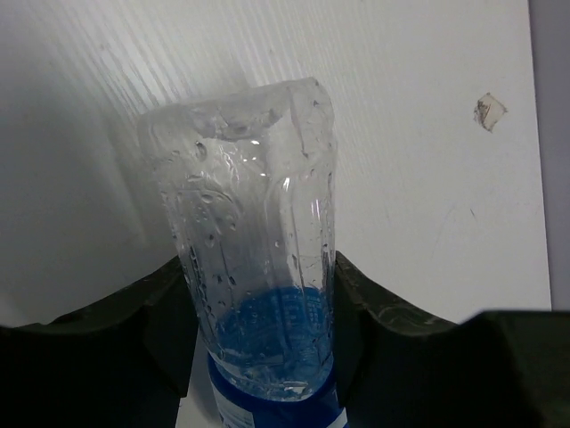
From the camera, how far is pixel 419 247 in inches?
8.96

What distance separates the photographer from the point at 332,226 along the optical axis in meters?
0.19

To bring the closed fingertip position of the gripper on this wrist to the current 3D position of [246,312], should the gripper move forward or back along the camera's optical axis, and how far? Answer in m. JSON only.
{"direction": "back", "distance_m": 0.036}

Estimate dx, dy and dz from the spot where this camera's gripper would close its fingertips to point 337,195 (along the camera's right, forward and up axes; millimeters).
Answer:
(37, 39, 28)

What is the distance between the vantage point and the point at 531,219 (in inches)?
11.09

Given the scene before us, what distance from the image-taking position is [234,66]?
5.89 inches

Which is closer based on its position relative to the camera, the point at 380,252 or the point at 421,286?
the point at 380,252

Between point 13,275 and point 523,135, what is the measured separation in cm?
31.3

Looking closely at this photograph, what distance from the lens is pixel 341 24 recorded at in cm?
16.8

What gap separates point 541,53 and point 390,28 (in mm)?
131

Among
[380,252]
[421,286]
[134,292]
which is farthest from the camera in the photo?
[421,286]

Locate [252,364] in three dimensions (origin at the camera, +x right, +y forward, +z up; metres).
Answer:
(-0.009, 0.117, -0.049)

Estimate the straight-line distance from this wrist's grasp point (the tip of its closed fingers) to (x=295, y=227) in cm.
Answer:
4.0

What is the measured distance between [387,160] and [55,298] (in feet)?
0.58

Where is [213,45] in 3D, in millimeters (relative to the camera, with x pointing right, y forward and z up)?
(-27, 144, 71)

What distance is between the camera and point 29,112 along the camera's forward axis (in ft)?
0.40

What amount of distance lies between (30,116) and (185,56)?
0.06 m

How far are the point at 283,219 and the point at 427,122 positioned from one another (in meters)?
0.14

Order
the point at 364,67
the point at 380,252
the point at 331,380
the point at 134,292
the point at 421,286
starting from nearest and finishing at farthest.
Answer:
the point at 134,292
the point at 331,380
the point at 364,67
the point at 380,252
the point at 421,286

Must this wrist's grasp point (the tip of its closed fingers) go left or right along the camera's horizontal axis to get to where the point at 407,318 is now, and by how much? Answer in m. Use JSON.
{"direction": "right", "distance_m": 0.033}

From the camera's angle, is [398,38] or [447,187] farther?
[447,187]

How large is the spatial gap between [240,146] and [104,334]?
0.06 metres

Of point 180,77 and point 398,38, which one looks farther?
point 398,38

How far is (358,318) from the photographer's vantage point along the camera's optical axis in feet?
0.27

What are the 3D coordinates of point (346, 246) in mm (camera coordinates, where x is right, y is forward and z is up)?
(39, 200, -17)

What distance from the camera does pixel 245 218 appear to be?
4.18 inches

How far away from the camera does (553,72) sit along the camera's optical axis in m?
0.23
